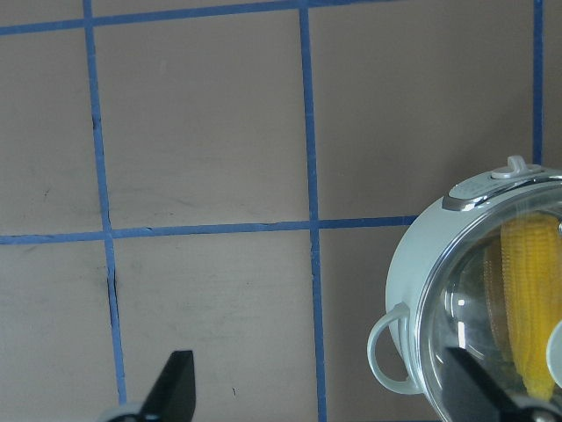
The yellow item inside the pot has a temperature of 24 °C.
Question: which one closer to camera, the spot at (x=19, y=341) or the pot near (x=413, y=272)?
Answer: It looks like the pot near (x=413, y=272) is nearer.

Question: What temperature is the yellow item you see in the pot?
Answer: The yellow item in the pot is at 24 °C.

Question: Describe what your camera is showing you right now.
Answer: A pale pot with a clear lid and something yellow inside sits at the right of a grey-brown surface marked with a grid of blue lines, with dark gripper fingers at the bottom edge.

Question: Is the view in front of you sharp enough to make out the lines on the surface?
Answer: Yes, the image is clear enough that the lines on the surface are easy to make out.

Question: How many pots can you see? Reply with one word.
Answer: One

